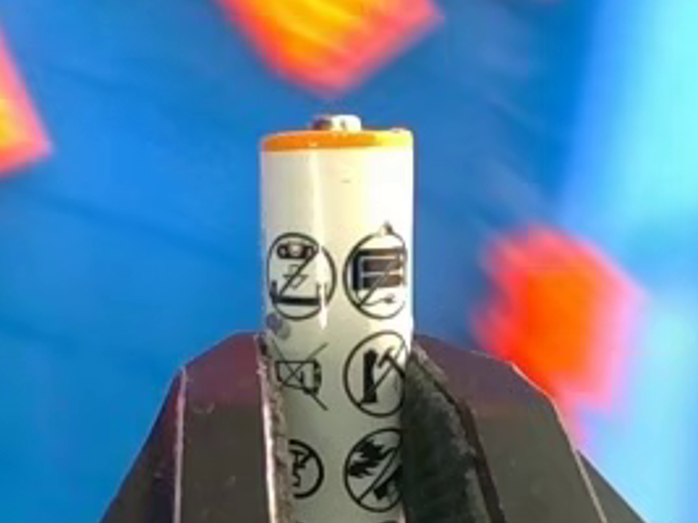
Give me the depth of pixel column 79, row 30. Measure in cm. ~19.8 centimetres
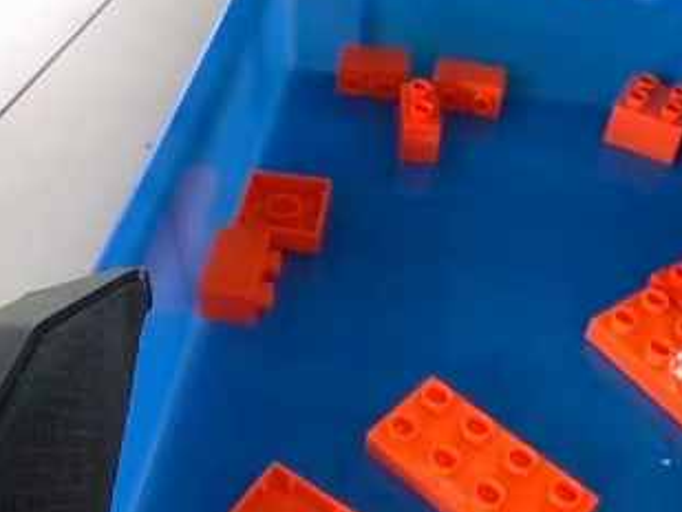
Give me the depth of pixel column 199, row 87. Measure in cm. ~29.3 centimetres
